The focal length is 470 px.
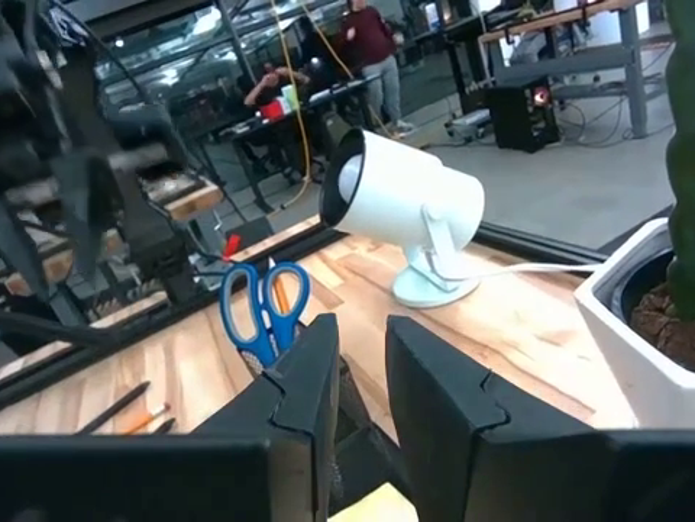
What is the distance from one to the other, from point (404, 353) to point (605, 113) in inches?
158.08

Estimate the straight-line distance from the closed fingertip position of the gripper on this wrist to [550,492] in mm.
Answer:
64

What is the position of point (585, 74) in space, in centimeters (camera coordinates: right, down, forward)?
(168.3, -131.8, 338.8)

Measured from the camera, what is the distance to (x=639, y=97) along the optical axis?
9.708ft

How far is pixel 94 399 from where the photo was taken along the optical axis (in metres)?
0.588

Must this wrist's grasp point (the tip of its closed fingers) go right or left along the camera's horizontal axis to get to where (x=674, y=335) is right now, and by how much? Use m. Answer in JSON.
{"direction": "right", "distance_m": 0.144}

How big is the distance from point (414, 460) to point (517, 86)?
11.926ft

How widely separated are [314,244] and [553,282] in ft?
1.332

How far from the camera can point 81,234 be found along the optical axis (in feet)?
0.949

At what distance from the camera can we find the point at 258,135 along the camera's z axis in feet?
13.106

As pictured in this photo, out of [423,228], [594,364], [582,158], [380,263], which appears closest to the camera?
[594,364]

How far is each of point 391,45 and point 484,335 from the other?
400.7 centimetres

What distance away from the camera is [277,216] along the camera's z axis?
3567 mm

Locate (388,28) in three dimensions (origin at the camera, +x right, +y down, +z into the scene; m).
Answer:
(0.343, -1.956, 3.958)

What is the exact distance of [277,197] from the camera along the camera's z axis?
388.3 centimetres

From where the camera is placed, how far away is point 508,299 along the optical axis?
489mm

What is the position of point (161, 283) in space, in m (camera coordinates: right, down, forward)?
(-0.288, 0.035, 0.714)

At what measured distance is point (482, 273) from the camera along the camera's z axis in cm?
53.9

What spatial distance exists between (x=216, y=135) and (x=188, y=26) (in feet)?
3.234

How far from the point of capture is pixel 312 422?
61 millimetres

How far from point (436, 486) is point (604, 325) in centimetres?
16.7

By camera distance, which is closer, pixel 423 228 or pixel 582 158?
pixel 423 228

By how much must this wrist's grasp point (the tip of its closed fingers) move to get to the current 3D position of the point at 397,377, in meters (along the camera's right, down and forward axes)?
(0.005, 0.006, -0.014)

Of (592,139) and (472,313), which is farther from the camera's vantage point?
(592,139)

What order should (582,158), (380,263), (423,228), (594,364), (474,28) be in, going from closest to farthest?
(594,364) < (423,228) < (380,263) < (582,158) < (474,28)

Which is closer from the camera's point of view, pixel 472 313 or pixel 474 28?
pixel 472 313

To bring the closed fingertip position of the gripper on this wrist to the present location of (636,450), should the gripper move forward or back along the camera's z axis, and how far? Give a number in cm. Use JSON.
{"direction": "back", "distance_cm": 7.2}
